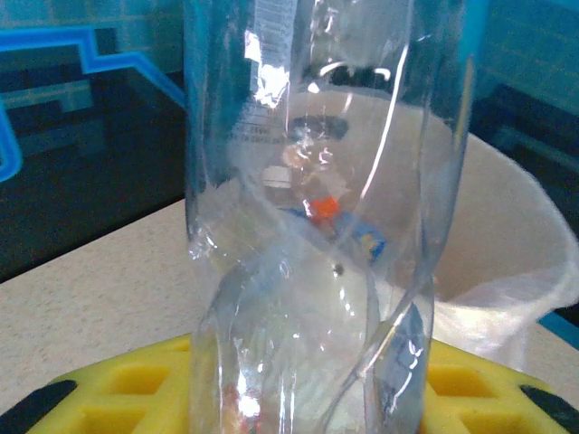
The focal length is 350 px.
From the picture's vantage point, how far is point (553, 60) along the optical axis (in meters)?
0.49

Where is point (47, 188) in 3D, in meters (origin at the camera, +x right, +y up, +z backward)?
(-0.300, 0.035, -0.432)

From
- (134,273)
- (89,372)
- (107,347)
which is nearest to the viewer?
(89,372)

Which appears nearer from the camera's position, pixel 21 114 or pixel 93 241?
pixel 21 114

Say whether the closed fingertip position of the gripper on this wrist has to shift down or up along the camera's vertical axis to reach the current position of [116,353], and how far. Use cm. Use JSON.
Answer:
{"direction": "down", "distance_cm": 13.0}

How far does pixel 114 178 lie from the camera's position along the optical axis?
502 mm

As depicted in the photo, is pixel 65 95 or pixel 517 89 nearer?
pixel 65 95

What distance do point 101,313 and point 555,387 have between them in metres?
0.65

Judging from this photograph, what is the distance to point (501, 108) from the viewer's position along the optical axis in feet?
1.82

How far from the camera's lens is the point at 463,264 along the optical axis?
367mm

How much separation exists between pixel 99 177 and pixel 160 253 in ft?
0.46

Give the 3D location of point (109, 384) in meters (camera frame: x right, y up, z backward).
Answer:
(-0.034, -0.032, -0.065)

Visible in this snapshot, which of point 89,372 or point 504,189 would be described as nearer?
point 89,372

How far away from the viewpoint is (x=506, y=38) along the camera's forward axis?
1.687 feet

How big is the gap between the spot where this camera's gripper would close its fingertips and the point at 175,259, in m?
0.48

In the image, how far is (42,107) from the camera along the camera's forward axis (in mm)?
379

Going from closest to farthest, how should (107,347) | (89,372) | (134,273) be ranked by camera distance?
1. (89,372)
2. (107,347)
3. (134,273)

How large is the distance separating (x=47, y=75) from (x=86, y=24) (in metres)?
0.07

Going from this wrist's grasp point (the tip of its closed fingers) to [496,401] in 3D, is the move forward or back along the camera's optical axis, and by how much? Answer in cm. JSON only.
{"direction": "back", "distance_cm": 3.5}

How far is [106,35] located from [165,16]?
7.7 cm

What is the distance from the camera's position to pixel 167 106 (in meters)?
0.50

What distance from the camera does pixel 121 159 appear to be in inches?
19.45

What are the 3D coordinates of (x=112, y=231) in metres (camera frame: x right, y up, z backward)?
(-0.279, -0.023, -0.553)

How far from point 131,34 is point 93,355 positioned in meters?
0.38

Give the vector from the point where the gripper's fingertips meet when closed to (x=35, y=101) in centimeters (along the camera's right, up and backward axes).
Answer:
(-27.1, 15.6, -27.8)

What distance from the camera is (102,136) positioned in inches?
17.80

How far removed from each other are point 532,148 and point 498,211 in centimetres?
30.9
